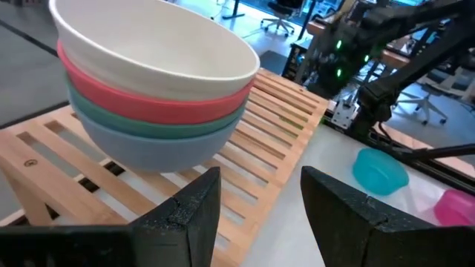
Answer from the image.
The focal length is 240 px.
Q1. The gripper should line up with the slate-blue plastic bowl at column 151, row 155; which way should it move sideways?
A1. left

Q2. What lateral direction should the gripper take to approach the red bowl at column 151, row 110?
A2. left

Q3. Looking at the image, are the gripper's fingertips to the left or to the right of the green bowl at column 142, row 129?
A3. right

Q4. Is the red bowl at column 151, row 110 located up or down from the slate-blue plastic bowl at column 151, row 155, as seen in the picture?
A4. up

